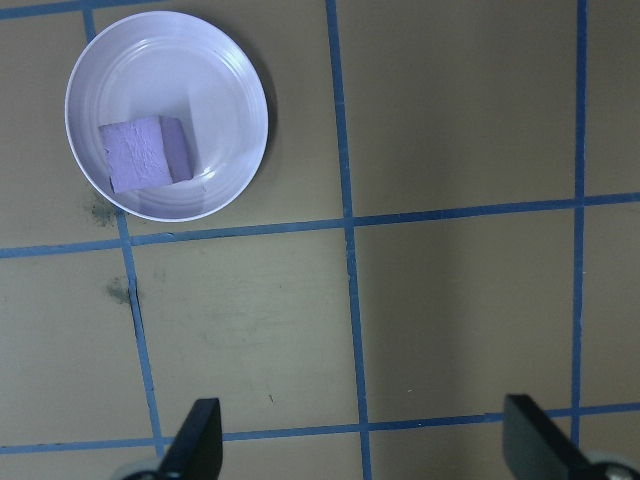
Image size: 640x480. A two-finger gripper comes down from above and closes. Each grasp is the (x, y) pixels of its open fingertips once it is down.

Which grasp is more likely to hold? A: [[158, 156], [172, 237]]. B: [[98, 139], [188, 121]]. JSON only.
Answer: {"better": "B", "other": "finger_hits_object"}

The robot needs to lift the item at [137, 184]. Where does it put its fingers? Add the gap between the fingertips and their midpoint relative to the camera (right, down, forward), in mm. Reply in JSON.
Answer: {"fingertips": [[148, 114], [156, 192]], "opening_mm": 74, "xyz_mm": [-166, -80, 444]}

